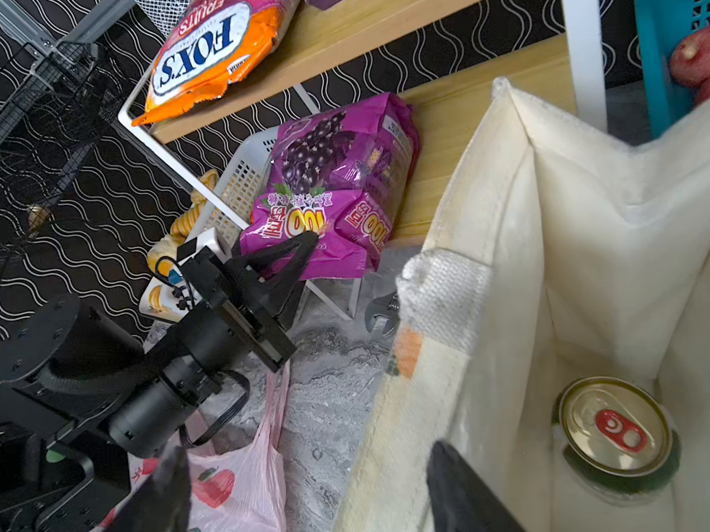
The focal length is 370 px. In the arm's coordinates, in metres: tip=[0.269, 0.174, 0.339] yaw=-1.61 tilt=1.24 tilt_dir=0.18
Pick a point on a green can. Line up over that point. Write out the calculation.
Green can: pixel (618, 437)
Where the gripper would land: (402, 505)
Gap right in the picture ~ 0.087 m
Gap up in the picture ~ 0.043 m
Picture right, in the arm's axes = (cos(yaw), sin(yaw)) = (cos(-1.61), sin(-1.61)) = (-0.039, -0.999)
Picture up, in the arm's axes = (-sin(yaw), cos(yaw)) = (0.999, -0.039)
Move = gap right * picture right + gap up * picture up = 0.087 * (-0.039, -0.999) + 0.043 * (0.999, -0.039) = (0.040, -0.089) m
Goal = tip + move = (0.269, 0.174) + (0.040, -0.089) = (0.309, 0.085) m
Length of the move = sqrt(0.040**2 + (-0.089)**2) = 0.098 m
Already lined up (within 0.02 m)? 0.098 >= 0.02, so no
